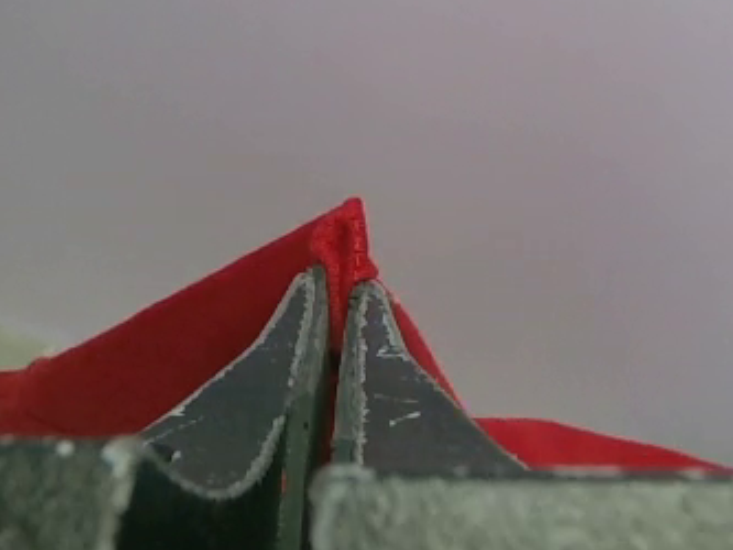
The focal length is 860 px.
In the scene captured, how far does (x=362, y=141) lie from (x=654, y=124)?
20.2 centimetres

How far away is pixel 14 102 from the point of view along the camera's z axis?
591 mm

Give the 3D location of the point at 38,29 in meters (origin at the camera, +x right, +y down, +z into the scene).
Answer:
(-0.213, -0.160, 0.549)

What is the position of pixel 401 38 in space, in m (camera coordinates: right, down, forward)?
(0.023, -0.152, 0.541)

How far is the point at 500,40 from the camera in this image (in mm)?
539

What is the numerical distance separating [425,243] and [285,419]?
1.916 ft

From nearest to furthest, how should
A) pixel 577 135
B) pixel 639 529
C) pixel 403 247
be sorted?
1. pixel 639 529
2. pixel 577 135
3. pixel 403 247

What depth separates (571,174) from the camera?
615 mm

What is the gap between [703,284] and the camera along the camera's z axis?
689mm

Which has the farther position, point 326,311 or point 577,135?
point 577,135

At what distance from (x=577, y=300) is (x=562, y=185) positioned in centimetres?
12.4

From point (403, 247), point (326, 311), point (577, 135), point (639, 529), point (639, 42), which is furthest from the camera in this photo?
point (403, 247)

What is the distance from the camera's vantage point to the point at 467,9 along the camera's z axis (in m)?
0.53

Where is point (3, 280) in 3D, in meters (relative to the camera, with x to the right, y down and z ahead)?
(-0.300, 0.004, 0.719)

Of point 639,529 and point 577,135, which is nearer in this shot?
point 639,529

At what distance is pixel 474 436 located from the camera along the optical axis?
0.08 meters

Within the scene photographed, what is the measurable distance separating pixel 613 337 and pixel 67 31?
49.3 centimetres

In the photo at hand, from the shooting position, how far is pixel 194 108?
1.930 ft

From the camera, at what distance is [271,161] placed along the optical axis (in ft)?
2.03

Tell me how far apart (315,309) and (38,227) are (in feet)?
1.98

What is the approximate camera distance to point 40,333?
0.75 metres

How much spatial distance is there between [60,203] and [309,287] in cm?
57.0
